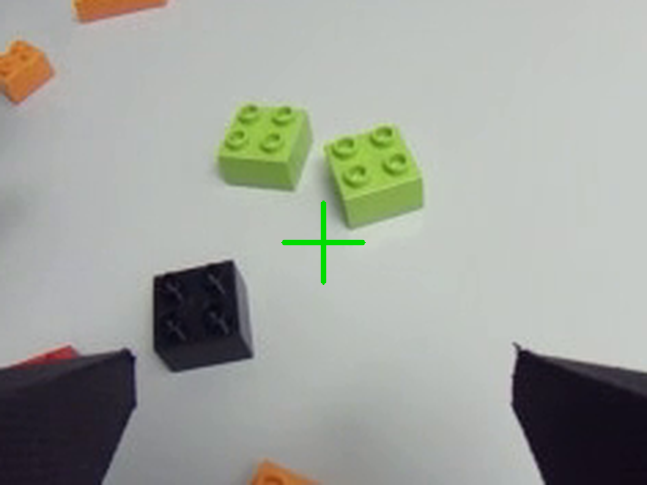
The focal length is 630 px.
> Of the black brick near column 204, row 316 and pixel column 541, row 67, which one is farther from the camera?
pixel column 541, row 67
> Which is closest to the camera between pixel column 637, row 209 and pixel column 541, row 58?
pixel column 637, row 209
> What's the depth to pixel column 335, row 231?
9.8in
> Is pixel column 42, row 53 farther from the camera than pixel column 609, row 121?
yes
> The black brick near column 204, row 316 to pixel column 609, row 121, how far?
7.7in
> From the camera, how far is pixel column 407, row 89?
11.5in
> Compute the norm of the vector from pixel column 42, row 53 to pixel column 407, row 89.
8.7in
